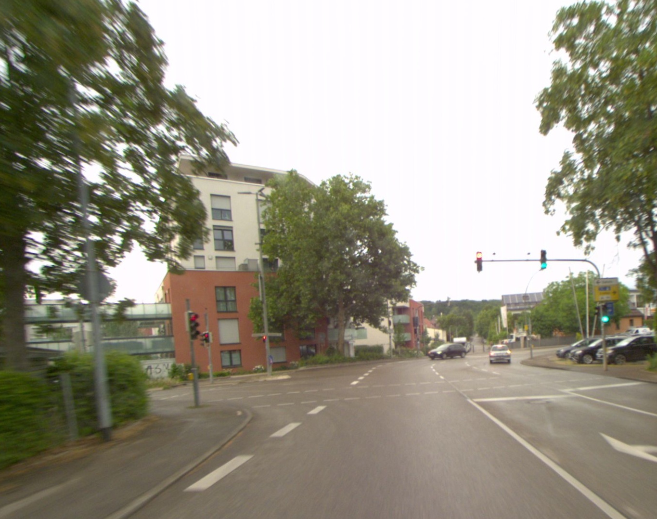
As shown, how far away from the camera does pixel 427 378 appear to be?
21176 mm

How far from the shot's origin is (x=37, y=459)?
6.96 m

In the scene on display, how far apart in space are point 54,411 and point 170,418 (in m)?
4.37

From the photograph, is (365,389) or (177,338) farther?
(177,338)

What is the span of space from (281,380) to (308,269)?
1198 cm

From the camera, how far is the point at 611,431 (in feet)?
22.4

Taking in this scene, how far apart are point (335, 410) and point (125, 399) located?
16.2 ft

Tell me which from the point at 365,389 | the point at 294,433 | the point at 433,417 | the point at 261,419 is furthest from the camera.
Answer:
the point at 365,389

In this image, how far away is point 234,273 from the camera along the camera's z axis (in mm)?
42700

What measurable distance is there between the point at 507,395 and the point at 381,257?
80.0ft

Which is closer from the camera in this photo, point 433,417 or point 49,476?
point 49,476

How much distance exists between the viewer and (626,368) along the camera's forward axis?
59.4 feet

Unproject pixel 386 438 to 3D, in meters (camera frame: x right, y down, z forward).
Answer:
(1.06, 3.32, 7.74)

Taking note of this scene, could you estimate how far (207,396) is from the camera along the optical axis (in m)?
19.2

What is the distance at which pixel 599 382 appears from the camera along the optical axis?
14907mm

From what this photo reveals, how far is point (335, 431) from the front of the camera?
28.9ft

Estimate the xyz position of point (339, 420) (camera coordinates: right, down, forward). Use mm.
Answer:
(238, 3814, 10200)

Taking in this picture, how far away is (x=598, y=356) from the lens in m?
21.2

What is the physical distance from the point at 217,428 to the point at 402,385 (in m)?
10.4

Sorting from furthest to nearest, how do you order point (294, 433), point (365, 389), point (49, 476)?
1. point (365, 389)
2. point (294, 433)
3. point (49, 476)

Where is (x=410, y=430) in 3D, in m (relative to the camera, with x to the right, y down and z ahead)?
(1.61, 3.38, 8.23)

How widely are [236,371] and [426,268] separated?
63.7ft

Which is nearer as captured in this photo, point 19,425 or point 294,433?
point 19,425
